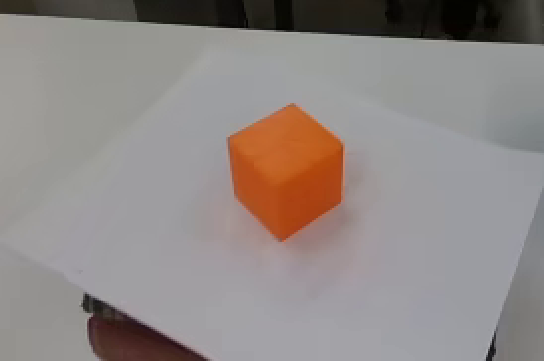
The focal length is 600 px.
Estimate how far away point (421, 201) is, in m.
0.388
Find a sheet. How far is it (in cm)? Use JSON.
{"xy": [417, 262], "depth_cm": 35.3}
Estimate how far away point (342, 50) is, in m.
0.732
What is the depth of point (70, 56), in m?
0.728
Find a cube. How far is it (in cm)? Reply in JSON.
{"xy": [288, 171], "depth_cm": 33.9}
